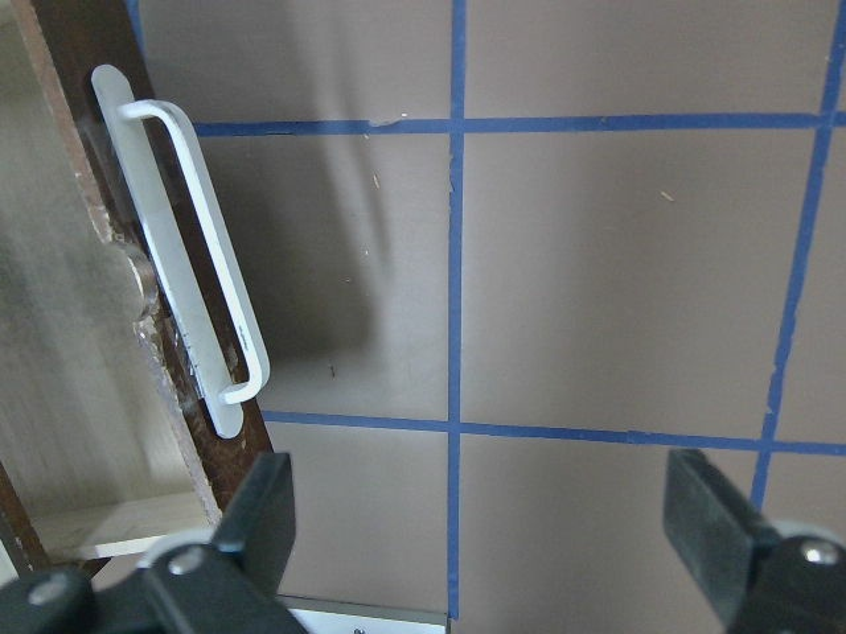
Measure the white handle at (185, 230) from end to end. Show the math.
Physical span ~ 16.2 cm
Endpoints: (141, 101), (244, 399)
Span in the image = sqrt((244 - 141)**2 + (399 - 101)**2) = 315 px
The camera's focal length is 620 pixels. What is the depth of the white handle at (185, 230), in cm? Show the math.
Depth = focal length * physical span / span in the image = 620 * 16.2 / 315 = 31.9 cm
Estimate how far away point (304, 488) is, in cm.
54.8
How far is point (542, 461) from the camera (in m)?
0.504
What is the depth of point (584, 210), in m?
0.436
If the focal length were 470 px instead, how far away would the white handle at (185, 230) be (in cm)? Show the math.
Depth = focal length * physical span / span in the image = 470 * 16.2 / 315 = 24.2 cm
